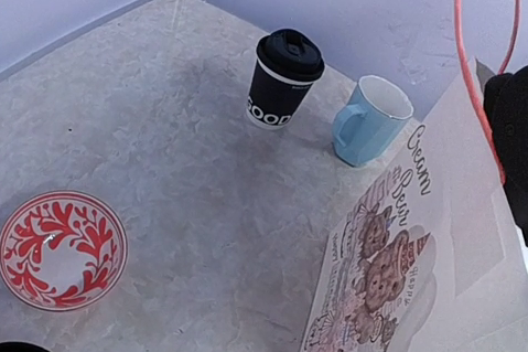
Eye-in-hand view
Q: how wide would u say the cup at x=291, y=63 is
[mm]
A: 72 mm
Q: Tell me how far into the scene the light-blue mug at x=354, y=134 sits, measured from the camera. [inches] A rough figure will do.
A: 19 in
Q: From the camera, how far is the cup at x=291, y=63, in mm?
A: 438 mm
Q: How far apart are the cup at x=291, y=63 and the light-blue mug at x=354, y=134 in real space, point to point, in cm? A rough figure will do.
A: 13 cm
